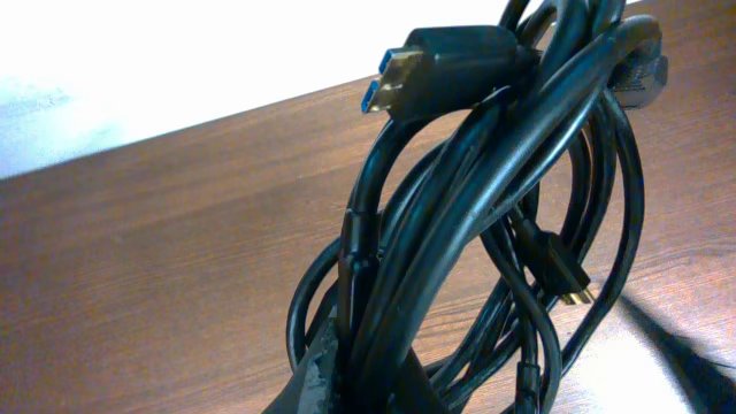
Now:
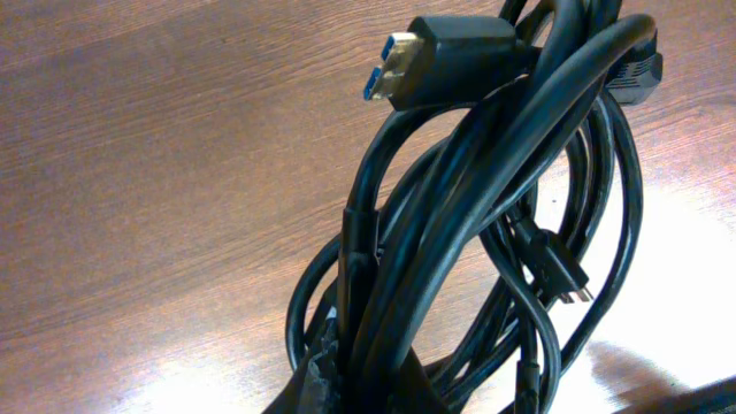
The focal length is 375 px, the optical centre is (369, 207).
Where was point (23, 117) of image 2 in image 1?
[165, 249]
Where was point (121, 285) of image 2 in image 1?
[201, 385]
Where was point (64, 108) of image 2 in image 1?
[193, 244]
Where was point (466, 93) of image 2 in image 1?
on the gripper
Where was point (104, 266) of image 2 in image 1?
[191, 367]
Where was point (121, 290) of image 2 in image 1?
[200, 389]
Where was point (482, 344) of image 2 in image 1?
moved
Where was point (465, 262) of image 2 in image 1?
[492, 386]
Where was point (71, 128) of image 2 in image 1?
[194, 258]
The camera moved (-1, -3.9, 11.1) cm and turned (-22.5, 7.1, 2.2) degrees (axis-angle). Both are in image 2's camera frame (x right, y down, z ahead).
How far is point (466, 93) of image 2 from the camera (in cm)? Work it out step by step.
In image 1: it moves with the camera, so can't triangulate
Depth by eye: about 8.0 cm
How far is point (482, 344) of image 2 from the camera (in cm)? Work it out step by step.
In image 1: it moved, so can't triangulate
Depth by eye: about 13.4 cm
